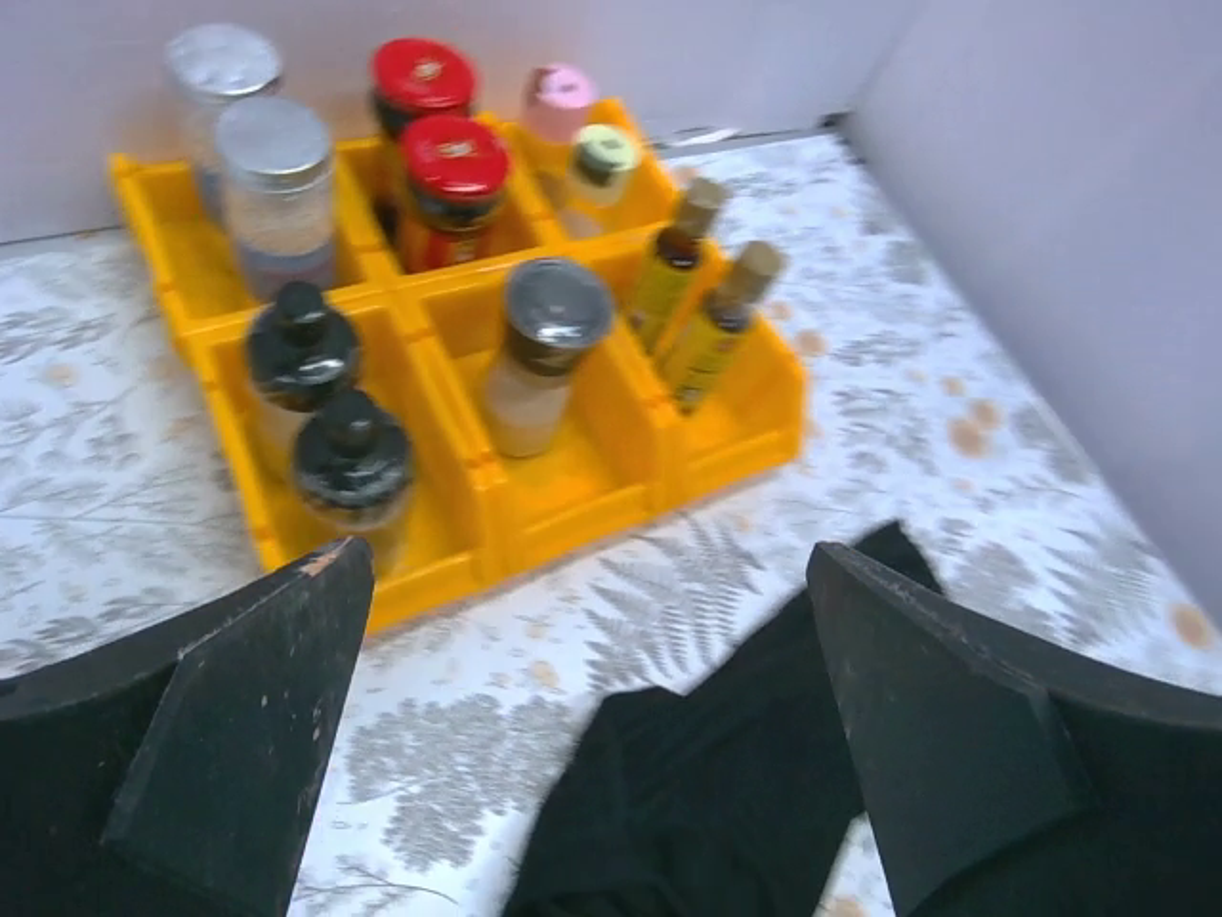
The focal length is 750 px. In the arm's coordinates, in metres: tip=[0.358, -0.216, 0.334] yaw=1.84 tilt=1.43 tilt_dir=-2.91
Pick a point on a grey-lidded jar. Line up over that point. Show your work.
Grey-lidded jar: at (273, 144)
Going straight down, the gripper lands at: (418, 783)
Gap right in the image ≈ -0.127 m
Gap up in the image ≈ 0.276 m
Image right, in the arm's axes = (cos(yaw), sin(yaw)) = (cos(1.84), sin(1.84)) = (-0.266, 0.964)
Image up, in the arm's axes = (-sin(yaw), cos(yaw)) = (-0.964, -0.266)
Move = gap right · image right + gap up · image up = -0.127 · (-0.266, 0.964) + 0.276 · (-0.964, -0.266) = (-0.232, -0.196) m
Goal = tip + move = (0.358, -0.216) + (-0.232, -0.196) = (0.126, -0.412) m
Distance to move = √((-0.232)² + (-0.196)²) = 0.304 m
Already lined up (within 0.02 m)? 0.304 ≥ 0.02, so no
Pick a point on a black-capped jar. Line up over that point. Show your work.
Black-capped jar: at (354, 469)
Going straight down, the gripper lands at: (418, 783)
Gap right in the image ≈ -0.058 m
Gap up in the image ≈ 0.118 m
Image right, in the arm's axes = (cos(yaw), sin(yaw)) = (cos(1.84), sin(1.84)) = (-0.266, 0.964)
Image up, in the arm's axes = (-sin(yaw), cos(yaw)) = (-0.964, -0.266)
Move = gap right · image right + gap up · image up = -0.058 · (-0.266, 0.964) + 0.118 · (-0.964, -0.266) = (-0.098, -0.087) m
Goal = tip + move = (0.358, -0.216) + (-0.098, -0.087) = (0.260, -0.303) m
Distance to move = √((-0.098)² + (-0.087)²) = 0.131 m
Already lined up (within 0.02 m)? 0.131 ≥ 0.02, so no
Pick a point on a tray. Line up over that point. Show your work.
Tray: at (489, 516)
Going straight down, the gripper lands at: (418, 783)
Gap right in the image ≈ 0.015 m
Gap up in the image ≈ 0.129 m
Image right, in the arm's axes = (cos(yaw), sin(yaw)) = (cos(1.84), sin(1.84)) = (-0.266, 0.964)
Image up, in the arm's axes = (-sin(yaw), cos(yaw)) = (-0.964, -0.266)
Move = gap right · image right + gap up · image up = 0.015 · (-0.266, 0.964) + 0.129 · (-0.964, -0.266) = (-0.128, -0.020) m
Goal = tip + move = (0.358, -0.216) + (-0.128, -0.020) = (0.230, -0.236) m
Distance to move = √((-0.128)² + (-0.020)²) = 0.130 m
Already lined up (within 0.02 m)? 0.130 ≥ 0.02, so no
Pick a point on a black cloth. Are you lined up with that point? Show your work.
Black cloth: at (707, 803)
Going straight down, the gripper lands at: (418, 783)
Gap right in the image ≈ 0.158 m
Gap up in the image ≈ -0.006 m
Image right, in the arm's axes = (cos(yaw), sin(yaw)) = (cos(1.84), sin(1.84)) = (-0.266, 0.964)
Image up, in the arm's axes = (-sin(yaw), cos(yaw)) = (-0.964, -0.266)
Move = gap right · image right + gap up · image up = 0.158 · (-0.266, 0.964) + (-0.006) · (-0.964, -0.266) = (-0.036, 0.154) m
Goal = tip + move = (0.358, -0.216) + (-0.036, 0.154) = (0.322, -0.062) m
Distance to move = √((-0.036)² + 0.154²) = 0.158 m
Lined up (within 0.02 m)? 0.158 ≥ 0.02, so no
